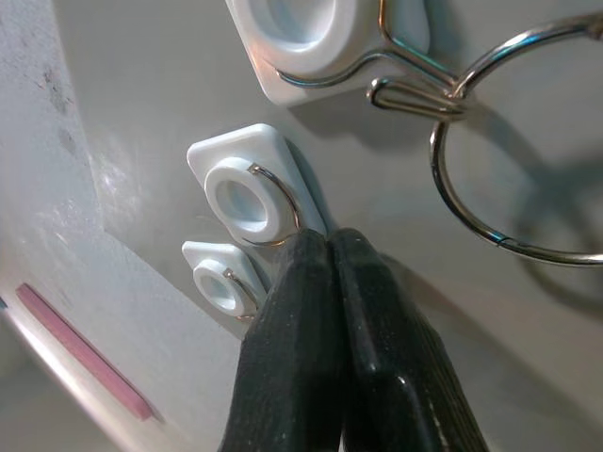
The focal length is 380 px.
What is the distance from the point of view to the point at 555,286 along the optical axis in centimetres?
7.8

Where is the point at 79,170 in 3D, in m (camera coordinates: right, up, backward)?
(-0.124, 0.029, -0.212)

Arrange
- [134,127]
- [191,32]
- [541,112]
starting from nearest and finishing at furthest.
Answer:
[541,112] < [191,32] < [134,127]

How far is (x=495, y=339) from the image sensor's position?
0.10m

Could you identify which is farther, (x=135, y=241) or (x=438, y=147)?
(x=135, y=241)

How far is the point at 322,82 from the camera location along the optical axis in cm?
7.7

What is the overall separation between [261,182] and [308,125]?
0.02 metres

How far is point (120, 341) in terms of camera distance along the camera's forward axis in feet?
1.28

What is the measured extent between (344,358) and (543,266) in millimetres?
47

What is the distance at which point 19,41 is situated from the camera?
0.582 ft

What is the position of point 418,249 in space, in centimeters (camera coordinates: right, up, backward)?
(2.8, -0.6, -9.3)

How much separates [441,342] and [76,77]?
0.17 meters

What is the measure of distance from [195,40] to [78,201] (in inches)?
7.18

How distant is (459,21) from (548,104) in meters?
0.02

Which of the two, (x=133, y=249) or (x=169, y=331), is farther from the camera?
(x=169, y=331)

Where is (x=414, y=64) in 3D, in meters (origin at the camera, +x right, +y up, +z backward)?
(0.020, 0.028, -0.066)

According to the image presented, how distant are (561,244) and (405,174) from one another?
3.2cm

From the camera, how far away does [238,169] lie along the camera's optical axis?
107 mm

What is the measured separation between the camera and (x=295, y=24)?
0.07 meters

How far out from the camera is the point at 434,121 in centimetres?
7.3

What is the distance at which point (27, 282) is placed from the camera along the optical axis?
526 mm

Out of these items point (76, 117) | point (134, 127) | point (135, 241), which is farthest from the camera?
point (135, 241)

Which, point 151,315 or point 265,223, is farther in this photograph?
point 151,315
